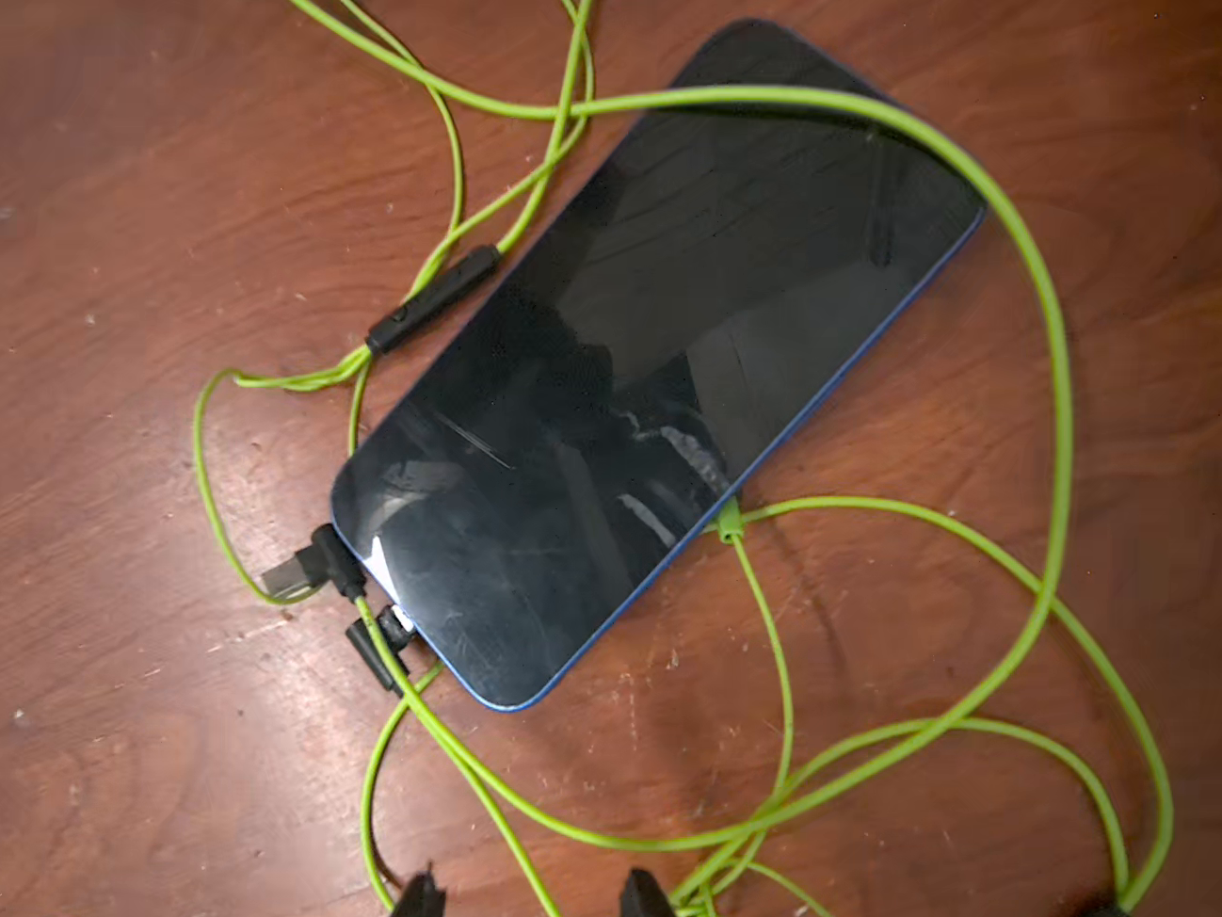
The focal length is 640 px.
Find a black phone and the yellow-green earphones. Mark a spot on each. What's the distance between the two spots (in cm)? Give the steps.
Black phone: at (663, 356), depth ≈ 13.8 cm
Yellow-green earphones: at (1063, 410), depth ≈ 13.5 cm
Gap in the image plane ≈ 8.6 cm
Depth gap = 13.8 − 13.5 = 0.3 cm
Straight-line distance = √(gap in the image plane² + depth gap²) = √(8.6² + 0.3²) = 8.6 cm
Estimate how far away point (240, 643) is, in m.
0.166
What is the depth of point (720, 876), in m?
0.152
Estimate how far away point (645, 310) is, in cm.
13.9
